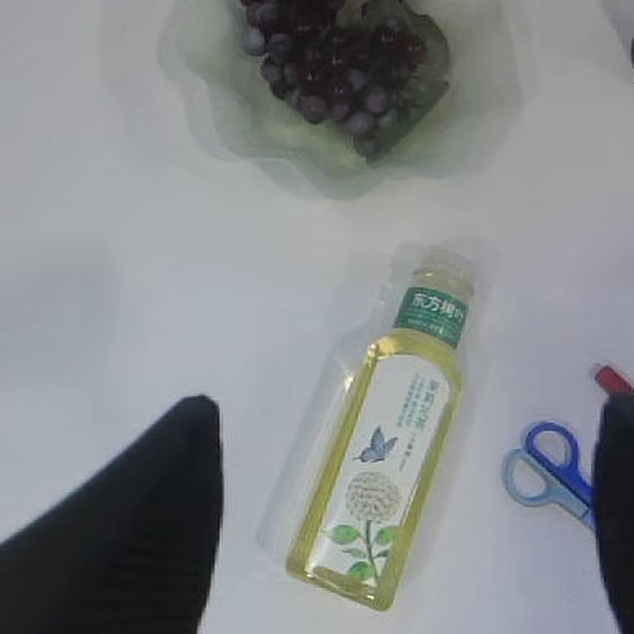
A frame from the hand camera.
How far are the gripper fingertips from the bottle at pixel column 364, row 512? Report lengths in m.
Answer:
Roughly 0.322 metres.
